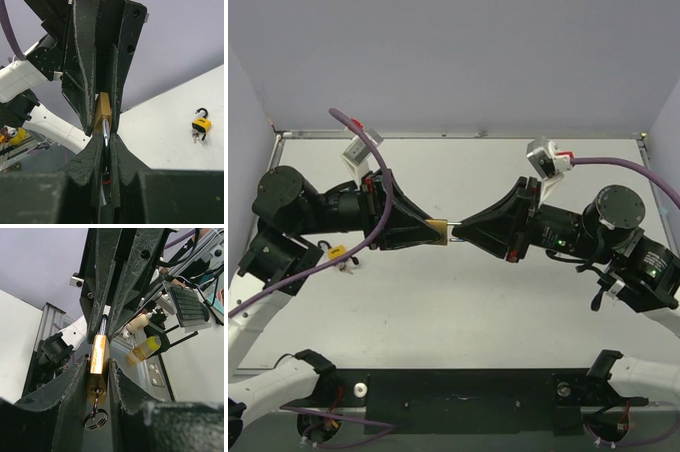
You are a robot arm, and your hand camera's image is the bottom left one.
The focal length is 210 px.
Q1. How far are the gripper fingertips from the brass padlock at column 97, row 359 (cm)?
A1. 2.4 cm

